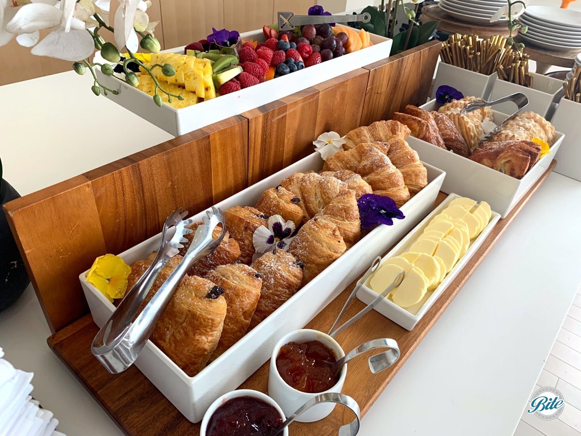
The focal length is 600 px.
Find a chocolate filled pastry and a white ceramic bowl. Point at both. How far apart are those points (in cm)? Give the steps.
Chocolate filled pastry: at (236, 301), depth ≈ 61.2 cm
White ceramic bowl: at (297, 396), depth ≈ 57.1 cm
Offset in the image plane ≈ 10.6 cm
Depth offset = 61.2 - 57.1 = 4.1 cm
Straight-line distance = √(offset in the image plane² + depth offset²) = √(10.6² + 4.1²) = 11.4 cm
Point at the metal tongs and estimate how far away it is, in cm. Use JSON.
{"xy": [139, 330], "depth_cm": 54.7}
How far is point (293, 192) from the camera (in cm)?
79.4
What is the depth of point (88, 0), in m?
0.497
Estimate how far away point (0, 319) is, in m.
0.693
